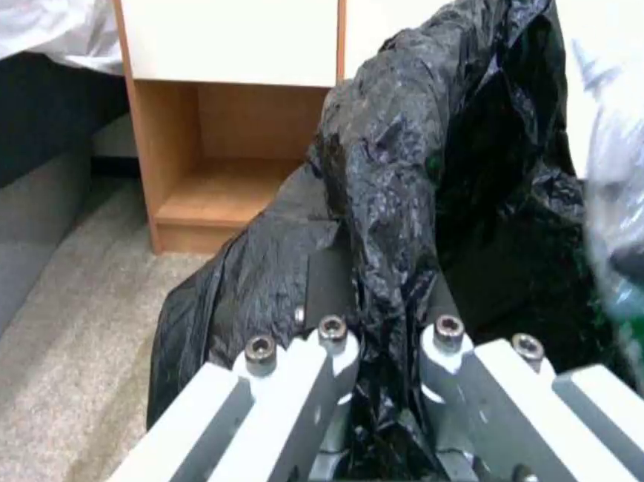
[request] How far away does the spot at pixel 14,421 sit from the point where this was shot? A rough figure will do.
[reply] 0.47m
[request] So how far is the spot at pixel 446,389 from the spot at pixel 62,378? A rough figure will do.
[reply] 0.60m
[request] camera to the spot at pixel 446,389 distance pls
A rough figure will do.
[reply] 0.09m
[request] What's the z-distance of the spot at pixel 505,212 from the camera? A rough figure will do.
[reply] 0.21m
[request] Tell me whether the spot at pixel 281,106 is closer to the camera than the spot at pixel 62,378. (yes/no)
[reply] No
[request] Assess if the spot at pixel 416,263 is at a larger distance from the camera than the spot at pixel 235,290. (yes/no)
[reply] No
